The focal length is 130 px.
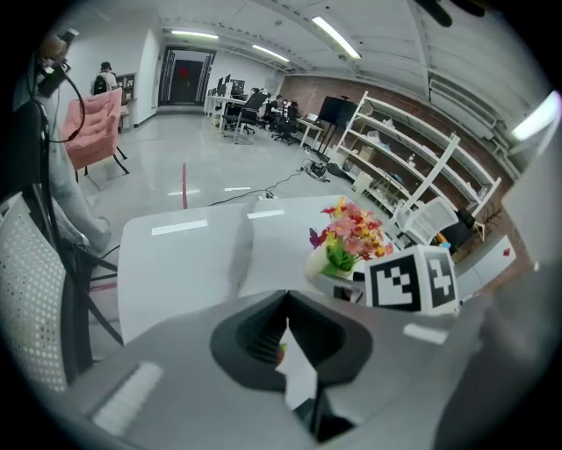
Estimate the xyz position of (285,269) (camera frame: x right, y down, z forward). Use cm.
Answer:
(0.1, 10.6, 30.6)

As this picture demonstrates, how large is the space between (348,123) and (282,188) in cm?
290.2

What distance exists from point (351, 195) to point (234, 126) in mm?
3354

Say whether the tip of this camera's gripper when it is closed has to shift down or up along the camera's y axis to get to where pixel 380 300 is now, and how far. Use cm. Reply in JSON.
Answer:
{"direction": "down", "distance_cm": 2.0}

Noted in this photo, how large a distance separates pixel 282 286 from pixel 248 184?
1.218m

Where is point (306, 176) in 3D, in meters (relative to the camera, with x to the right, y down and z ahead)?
(0.341, -0.775, 2.013)

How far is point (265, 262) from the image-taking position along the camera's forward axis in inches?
11.84

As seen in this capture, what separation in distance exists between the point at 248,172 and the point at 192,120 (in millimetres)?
3247

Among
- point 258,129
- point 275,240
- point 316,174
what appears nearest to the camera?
point 275,240

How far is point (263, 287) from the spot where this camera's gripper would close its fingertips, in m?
0.175

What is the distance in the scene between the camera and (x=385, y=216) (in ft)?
7.197

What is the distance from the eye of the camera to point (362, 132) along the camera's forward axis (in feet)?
8.645

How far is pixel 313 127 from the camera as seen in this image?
319.6 centimetres

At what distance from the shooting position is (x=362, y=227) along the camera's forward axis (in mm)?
215

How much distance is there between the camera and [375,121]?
1933 mm

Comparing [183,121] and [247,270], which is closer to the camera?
[247,270]

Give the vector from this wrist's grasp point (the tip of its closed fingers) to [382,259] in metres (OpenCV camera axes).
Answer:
(0.093, -0.017, 0.007)

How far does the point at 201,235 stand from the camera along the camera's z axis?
0.285 metres

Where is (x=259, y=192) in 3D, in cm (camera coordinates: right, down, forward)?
(-25.3, -32.2, 125.4)

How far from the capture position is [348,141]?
9.707 feet

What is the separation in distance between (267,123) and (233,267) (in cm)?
541.1

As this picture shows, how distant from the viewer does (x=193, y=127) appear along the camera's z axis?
220.3 cm

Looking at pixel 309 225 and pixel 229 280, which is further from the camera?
pixel 309 225

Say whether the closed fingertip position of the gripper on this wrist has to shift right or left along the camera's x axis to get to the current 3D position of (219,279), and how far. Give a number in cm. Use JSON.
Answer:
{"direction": "left", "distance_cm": 13.8}

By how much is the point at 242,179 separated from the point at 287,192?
0.501 meters

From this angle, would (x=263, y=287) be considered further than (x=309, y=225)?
No

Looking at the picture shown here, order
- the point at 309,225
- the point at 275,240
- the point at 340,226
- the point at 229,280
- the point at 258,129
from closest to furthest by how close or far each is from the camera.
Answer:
the point at 340,226 < the point at 229,280 < the point at 275,240 < the point at 309,225 < the point at 258,129
